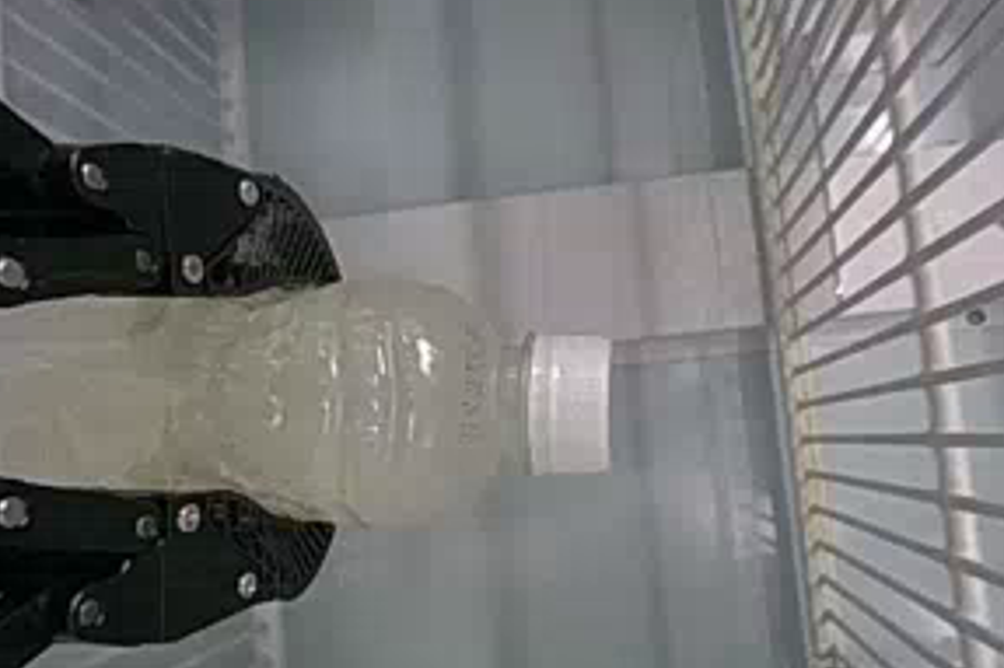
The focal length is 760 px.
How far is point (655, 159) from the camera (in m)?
0.415
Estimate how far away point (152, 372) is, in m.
0.141
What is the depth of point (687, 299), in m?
0.393
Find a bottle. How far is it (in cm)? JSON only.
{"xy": [341, 400], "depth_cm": 14.1}
